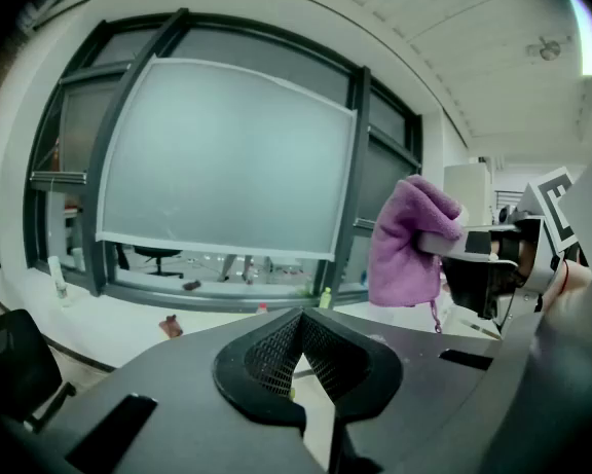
Work out whether the cloth at (x=409, y=245) or the spot at pixel (x=168, y=320) is the more distant one. Return JSON.
=> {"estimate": "spot at pixel (x=168, y=320)"}
Camera-to-spot at pixel (x=317, y=232) range? In mm, please. Return JSON.
=> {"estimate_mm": 1113}
So how far is the spot at pixel (x=168, y=320) from the spot at pixel (x=162, y=222)? In mm, please. Return JSON.
=> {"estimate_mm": 570}
camera to the spot at pixel (x=162, y=222) distance pls
In mm, please. Return JSON.
=> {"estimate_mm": 742}
